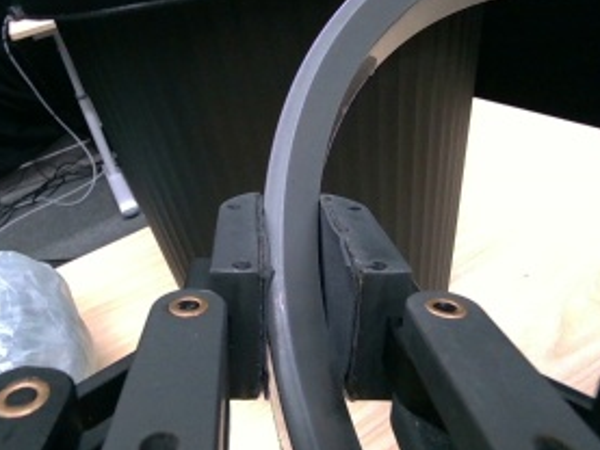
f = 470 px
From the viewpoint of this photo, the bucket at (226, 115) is 7.4 inches away.
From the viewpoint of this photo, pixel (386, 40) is 4.6 inches away.
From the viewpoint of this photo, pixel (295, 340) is 3.3 inches away.
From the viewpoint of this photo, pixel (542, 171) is 19.4 inches away.
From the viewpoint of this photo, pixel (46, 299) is 11.1 inches away.
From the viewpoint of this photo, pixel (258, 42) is 6.6 inches away.
